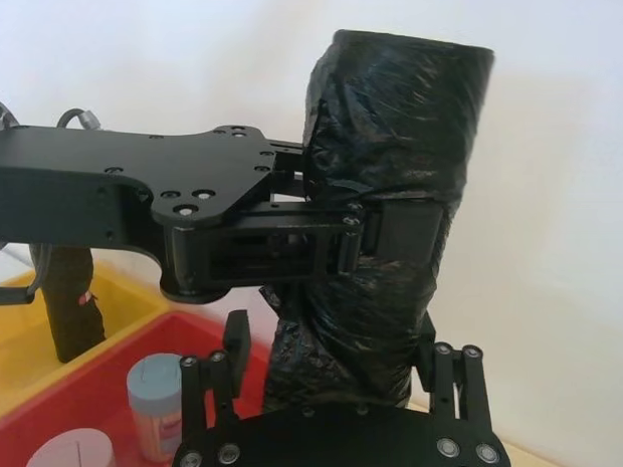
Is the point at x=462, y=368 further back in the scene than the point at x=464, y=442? Yes
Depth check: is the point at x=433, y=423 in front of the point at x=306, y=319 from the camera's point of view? Yes
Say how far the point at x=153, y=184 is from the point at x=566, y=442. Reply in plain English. Close to 13.2 in.
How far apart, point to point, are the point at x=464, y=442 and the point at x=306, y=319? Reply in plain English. Just about 2.3 in.
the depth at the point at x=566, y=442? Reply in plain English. Roughly 11.3 in.
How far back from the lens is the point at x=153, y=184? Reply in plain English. I'd estimate 4.2 in.
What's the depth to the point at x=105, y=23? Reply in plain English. Maybe 14.4 in.
